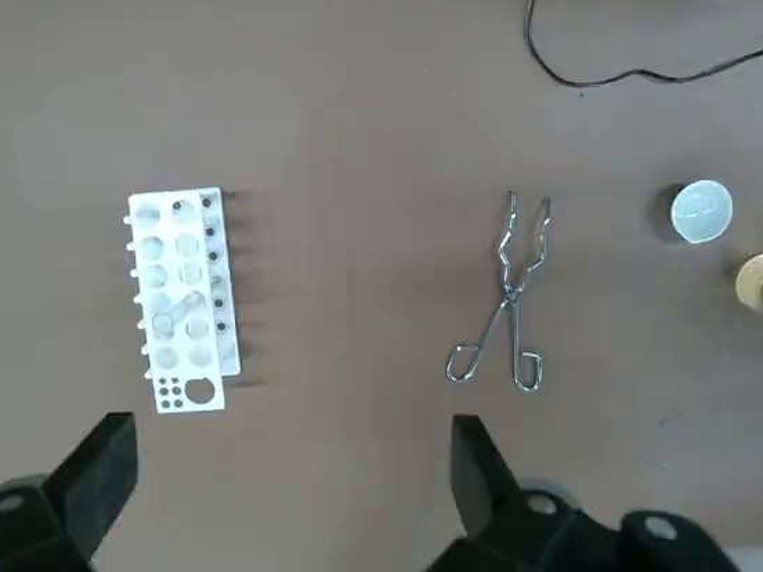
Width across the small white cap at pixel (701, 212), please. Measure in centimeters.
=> approximately 7 cm
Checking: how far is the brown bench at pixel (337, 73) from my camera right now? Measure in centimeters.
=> approximately 58 cm
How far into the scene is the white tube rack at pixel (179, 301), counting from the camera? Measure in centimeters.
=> approximately 53 cm
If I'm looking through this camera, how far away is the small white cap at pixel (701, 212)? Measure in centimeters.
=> approximately 58 cm
